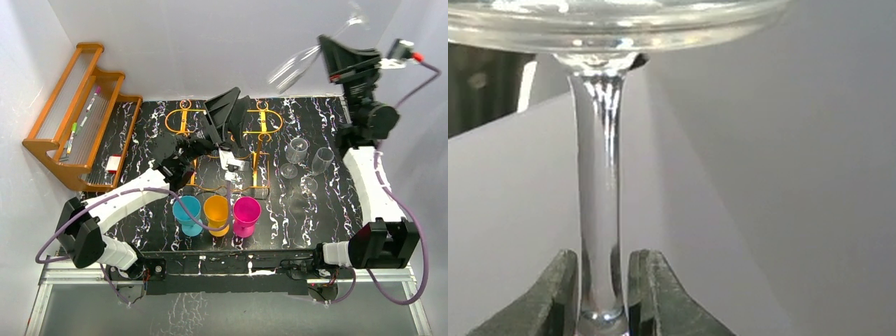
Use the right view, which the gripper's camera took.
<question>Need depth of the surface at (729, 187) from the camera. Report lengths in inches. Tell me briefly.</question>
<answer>The depth of the surface at (729, 187) is 39.9 inches.</answer>
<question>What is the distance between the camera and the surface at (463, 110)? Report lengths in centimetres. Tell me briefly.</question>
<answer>The distance from the camera to the surface at (463, 110) is 353.4 centimetres.</answer>
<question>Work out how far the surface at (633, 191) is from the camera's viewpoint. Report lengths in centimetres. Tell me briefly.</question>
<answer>From where the picture was taken, the surface at (633, 191) is about 100.4 centimetres away.</answer>
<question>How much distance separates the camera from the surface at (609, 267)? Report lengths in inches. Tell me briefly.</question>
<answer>The surface at (609, 267) has a depth from the camera of 4.9 inches.</answer>
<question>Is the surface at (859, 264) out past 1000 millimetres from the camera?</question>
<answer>No</answer>
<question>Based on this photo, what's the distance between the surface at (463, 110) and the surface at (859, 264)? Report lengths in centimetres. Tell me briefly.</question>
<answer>distance from the surface at (463, 110) to the surface at (859, 264) is roughly 320.2 centimetres</answer>
